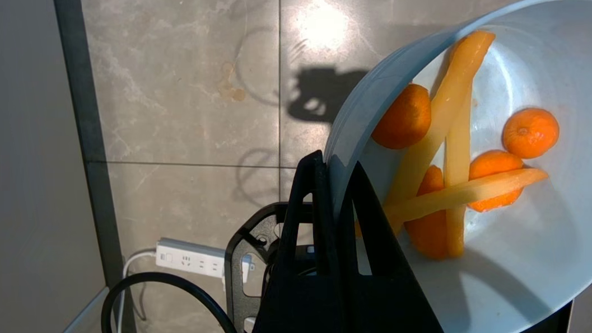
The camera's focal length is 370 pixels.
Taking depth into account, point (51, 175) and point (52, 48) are 20.5 centimetres apart.
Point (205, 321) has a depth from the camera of 88.9 centimetres.
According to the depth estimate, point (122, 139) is 76.2 centimetres from the camera.
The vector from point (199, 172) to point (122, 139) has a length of 17.2 centimetres.
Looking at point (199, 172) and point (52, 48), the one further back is point (199, 172).
